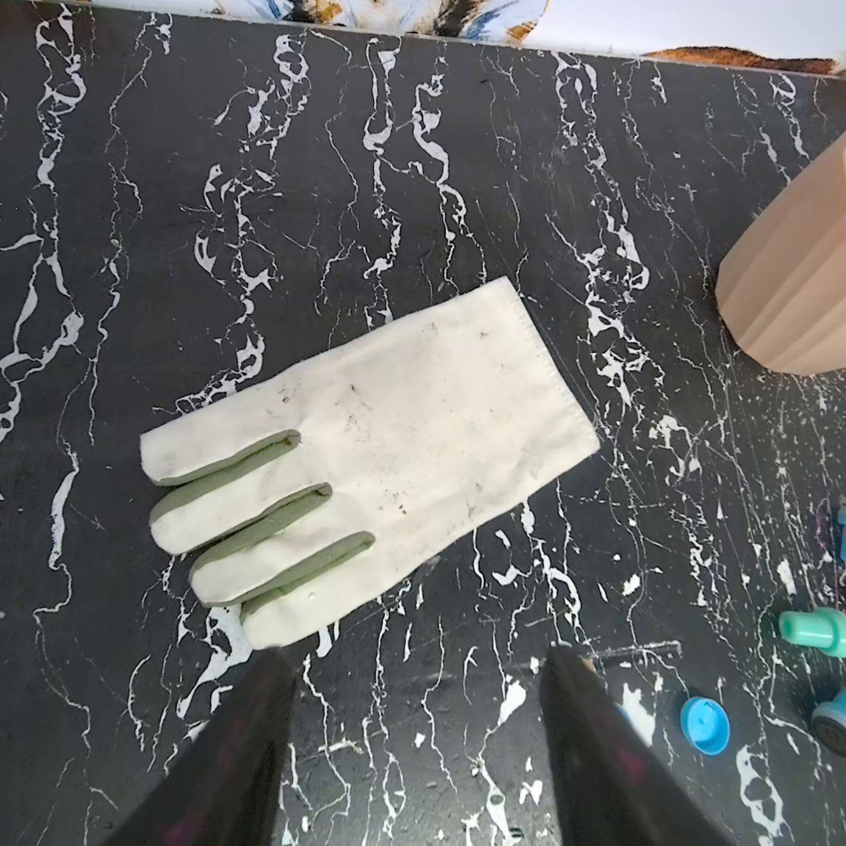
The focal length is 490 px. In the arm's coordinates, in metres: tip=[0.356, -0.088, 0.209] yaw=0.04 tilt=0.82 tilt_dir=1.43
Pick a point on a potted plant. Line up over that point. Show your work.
Potted plant: at (827, 299)
Where the gripper would land: (359, 611)
Gap right in the image: about 0.259 m
Gap up in the image: about 0.157 m
Image right, in the arm's axes = (cos(yaw), sin(yaw)) = (cos(0.04), sin(0.04)) = (0.999, 0.040)
Image up, in the arm's axes = (-sin(yaw), cos(yaw)) = (-0.040, 0.999)
Move = gap right * image right + gap up * image up = 0.259 * (0.999, 0.040) + 0.157 * (-0.040, 0.999) = (0.252, 0.167) m
Target = tip + move = (0.356, -0.088) + (0.252, 0.167) = (0.608, 0.079) m
Distance to move = sqrt(0.252^2 + 0.167^2) = 0.302 m
Already lined up (within 0.02 m)? 0.302 >= 0.02, so no
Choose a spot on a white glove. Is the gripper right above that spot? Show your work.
White glove: at (342, 468)
Where the gripper would land: (359, 611)
Gap right in the image: about -0.013 m
Gap up in the image: about 0.073 m
Image right, in the arm's axes = (cos(yaw), sin(yaw)) = (cos(0.04), sin(0.04)) = (0.999, 0.040)
Image up, in the arm's axes = (-sin(yaw), cos(yaw)) = (-0.040, 0.999)
Move = gap right * image right + gap up * image up = -0.013 * (0.999, 0.040) + 0.073 * (-0.040, 0.999) = (-0.016, 0.072) m
Target = tip + move = (0.356, -0.088) + (-0.016, 0.072) = (0.340, -0.016) m
Distance to move = sqrt((-0.016)^2 + 0.072^2) = 0.074 m
Lined up (within 0.02 m)? 0.074 >= 0.02, so no
